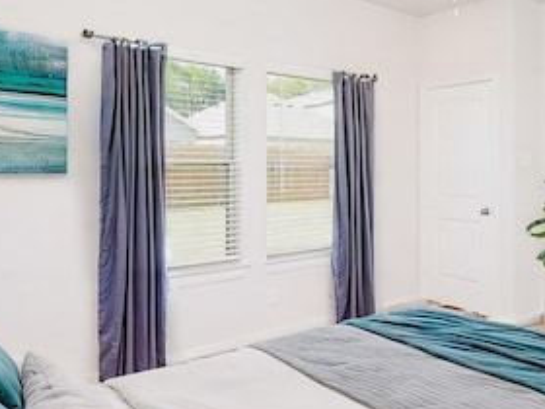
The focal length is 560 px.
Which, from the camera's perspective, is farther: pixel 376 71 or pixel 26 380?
pixel 376 71

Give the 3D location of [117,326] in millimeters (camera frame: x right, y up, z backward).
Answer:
(-893, -726, -3771)

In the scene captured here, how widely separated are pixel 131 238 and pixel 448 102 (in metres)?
2.99

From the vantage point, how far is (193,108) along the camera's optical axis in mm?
4214

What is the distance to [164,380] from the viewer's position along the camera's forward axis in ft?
7.21

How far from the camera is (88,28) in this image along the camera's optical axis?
373 cm

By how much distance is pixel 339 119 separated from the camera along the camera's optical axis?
4673mm

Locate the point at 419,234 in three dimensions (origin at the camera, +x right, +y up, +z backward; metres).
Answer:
(1.44, -0.29, -5.36)

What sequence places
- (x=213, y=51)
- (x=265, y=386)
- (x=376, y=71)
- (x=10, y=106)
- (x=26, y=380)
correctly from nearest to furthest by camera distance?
1. (x=26, y=380)
2. (x=265, y=386)
3. (x=10, y=106)
4. (x=213, y=51)
5. (x=376, y=71)

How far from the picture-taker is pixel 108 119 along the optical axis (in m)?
3.71

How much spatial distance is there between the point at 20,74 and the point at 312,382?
2503 mm

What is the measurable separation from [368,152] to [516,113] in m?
1.31

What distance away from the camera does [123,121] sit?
375 centimetres

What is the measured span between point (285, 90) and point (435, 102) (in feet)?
5.01

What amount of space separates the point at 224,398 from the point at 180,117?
101 inches

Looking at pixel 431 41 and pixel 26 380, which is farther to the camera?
pixel 431 41

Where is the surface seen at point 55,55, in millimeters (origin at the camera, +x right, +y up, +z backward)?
(-1224, 885, -3589)

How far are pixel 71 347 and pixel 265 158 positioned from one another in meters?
1.80

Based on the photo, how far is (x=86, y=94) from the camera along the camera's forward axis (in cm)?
377

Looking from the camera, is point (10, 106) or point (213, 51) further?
point (213, 51)

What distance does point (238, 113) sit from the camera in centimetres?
439

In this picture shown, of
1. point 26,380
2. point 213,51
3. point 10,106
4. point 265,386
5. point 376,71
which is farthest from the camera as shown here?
point 376,71

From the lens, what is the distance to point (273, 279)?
15.0 feet
